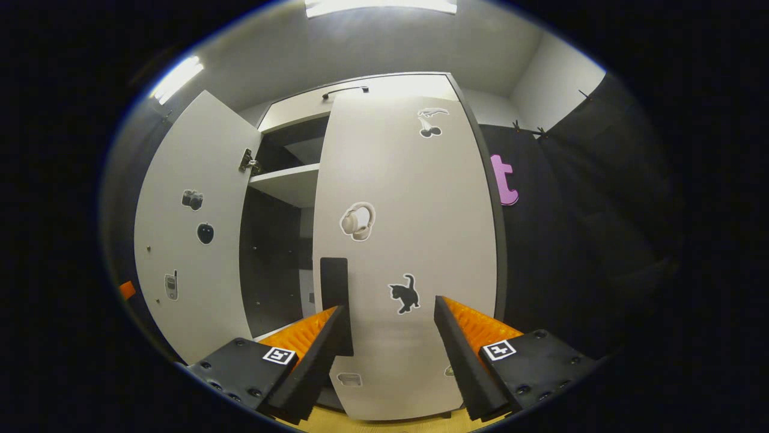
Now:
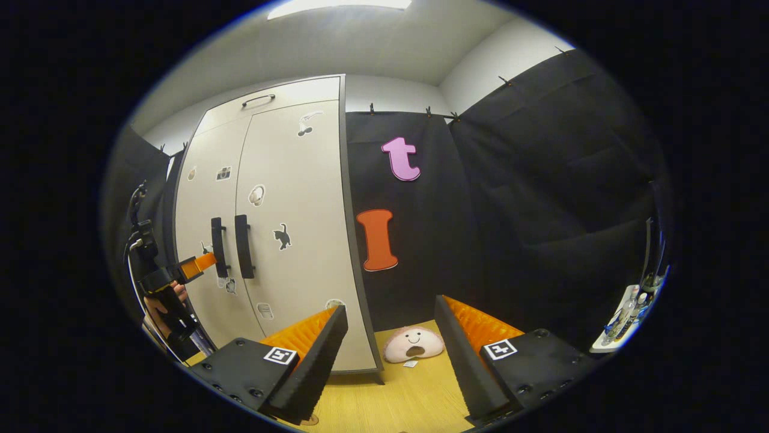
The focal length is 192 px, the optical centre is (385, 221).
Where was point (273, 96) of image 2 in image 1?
[365, 88]
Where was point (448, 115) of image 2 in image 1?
[536, 131]
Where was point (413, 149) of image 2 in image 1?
[510, 169]
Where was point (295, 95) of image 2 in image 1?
[393, 90]
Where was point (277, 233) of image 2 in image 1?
[398, 285]
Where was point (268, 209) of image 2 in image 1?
[384, 247]
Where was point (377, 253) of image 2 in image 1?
hidden
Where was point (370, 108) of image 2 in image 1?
hidden
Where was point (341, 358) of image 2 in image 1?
[432, 414]
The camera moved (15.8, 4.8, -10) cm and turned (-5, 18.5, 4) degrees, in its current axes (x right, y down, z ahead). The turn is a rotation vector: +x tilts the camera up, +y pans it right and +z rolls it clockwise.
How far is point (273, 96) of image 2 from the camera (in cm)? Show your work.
Same point in image 1: (365, 88)
Lens distortion: too large to triangulate
Estimated depth ≈ 38.1 cm
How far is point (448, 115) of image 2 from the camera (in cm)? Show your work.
Same point in image 1: (536, 131)
Lens distortion: too large to triangulate
Estimated depth ≈ 108.5 cm
